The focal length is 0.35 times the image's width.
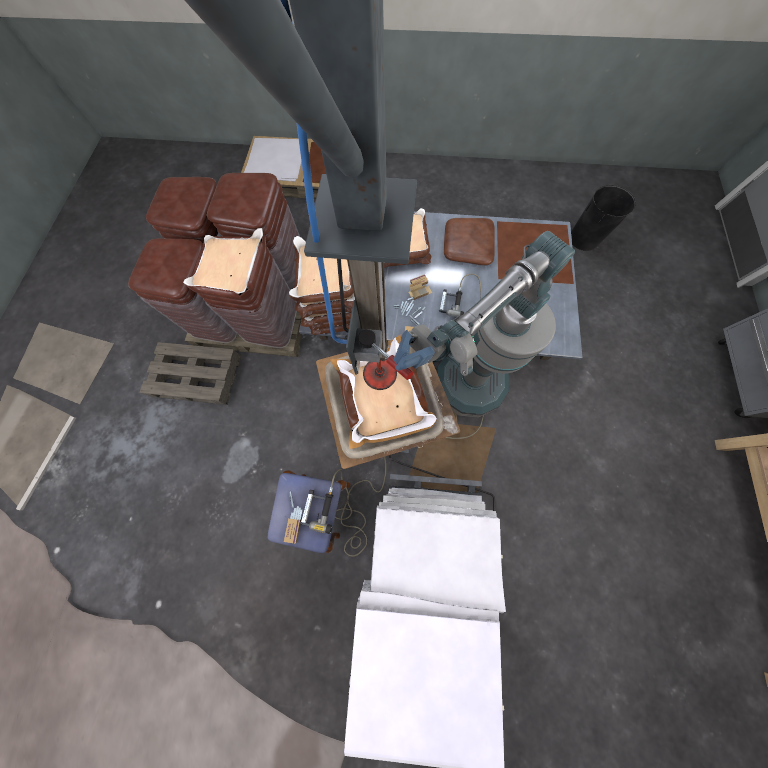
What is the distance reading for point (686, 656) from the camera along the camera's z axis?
1.818 m

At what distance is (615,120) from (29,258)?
5439mm

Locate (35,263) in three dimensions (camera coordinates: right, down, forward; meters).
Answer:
(-3.241, -1.121, 2.825)

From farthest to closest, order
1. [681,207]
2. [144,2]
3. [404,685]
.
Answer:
[681,207] → [144,2] → [404,685]

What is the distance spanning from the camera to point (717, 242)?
2711 mm

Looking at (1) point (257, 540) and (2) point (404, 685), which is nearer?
(2) point (404, 685)

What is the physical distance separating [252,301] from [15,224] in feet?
9.245

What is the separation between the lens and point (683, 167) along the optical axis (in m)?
2.969

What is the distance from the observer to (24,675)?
6.123 ft

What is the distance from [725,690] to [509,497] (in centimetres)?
153.1

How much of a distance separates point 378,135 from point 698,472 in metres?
2.984

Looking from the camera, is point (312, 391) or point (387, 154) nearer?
point (312, 391)

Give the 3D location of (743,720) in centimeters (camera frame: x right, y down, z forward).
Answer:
(203.9, 190.9, 172.3)

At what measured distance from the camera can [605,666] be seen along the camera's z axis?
181.3 centimetres

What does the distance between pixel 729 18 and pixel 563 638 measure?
4.226 meters

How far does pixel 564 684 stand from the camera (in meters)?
1.792

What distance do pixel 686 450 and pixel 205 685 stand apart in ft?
11.568

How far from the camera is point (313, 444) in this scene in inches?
88.75

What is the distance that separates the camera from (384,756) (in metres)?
1.110

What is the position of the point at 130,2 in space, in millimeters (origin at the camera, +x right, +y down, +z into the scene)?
(-1927, -2900, 2309)

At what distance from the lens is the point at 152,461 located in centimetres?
224.5

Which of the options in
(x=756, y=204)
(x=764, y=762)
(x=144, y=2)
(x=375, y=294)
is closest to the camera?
(x=375, y=294)

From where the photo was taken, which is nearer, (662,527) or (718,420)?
(662,527)
